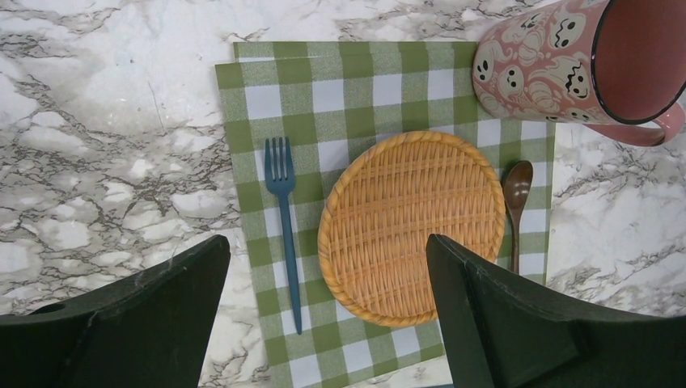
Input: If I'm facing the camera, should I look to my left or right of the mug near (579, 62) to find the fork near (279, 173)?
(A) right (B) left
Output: A
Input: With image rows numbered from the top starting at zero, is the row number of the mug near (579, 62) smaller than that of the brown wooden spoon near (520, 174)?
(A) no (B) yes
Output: B
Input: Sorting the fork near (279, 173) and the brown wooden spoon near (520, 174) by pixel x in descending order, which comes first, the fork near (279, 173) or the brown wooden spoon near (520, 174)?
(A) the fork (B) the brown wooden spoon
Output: B
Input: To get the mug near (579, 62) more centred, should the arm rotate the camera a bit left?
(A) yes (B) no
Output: B
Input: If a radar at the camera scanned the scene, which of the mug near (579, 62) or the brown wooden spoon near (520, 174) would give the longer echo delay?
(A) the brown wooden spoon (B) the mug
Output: A
